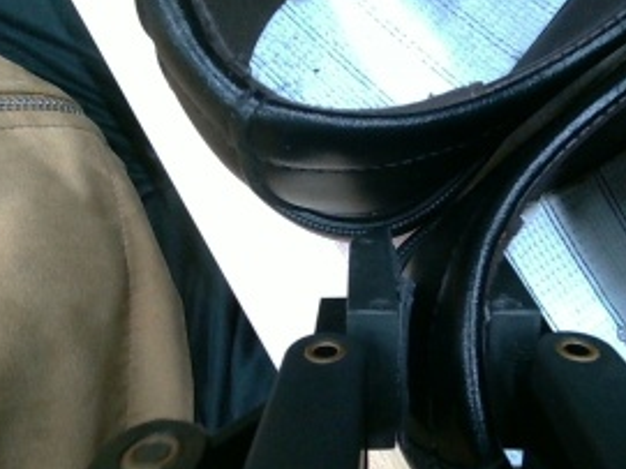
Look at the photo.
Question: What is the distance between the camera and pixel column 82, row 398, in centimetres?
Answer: 20.2cm

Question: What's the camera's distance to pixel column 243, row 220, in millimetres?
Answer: 180mm

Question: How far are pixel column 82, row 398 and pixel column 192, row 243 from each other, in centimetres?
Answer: 8.4cm

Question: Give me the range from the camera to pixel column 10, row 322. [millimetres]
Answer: 188mm

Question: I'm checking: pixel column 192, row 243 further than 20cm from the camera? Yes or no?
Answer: Yes

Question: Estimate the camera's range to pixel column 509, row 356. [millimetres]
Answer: 73mm

